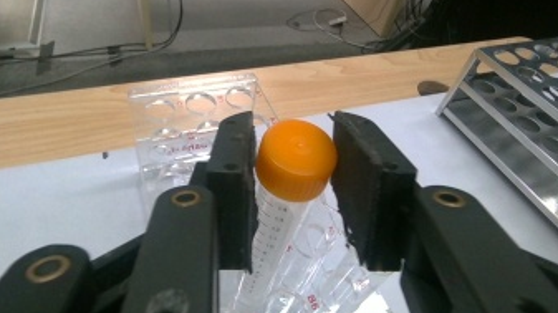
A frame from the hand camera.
Question: how far the orange cap located at (297, 158) from the metal rack located at (525, 100)
Measure in inches. No need to be exact.
Answer: Around 11 inches.

Question: Tell me the distance between the camera and the metal rack. Measure in inches. No need to be exact.
Answer: Its depth is about 11 inches.

Question: is the orange cap over 0.4 inches wide
Answer: Yep

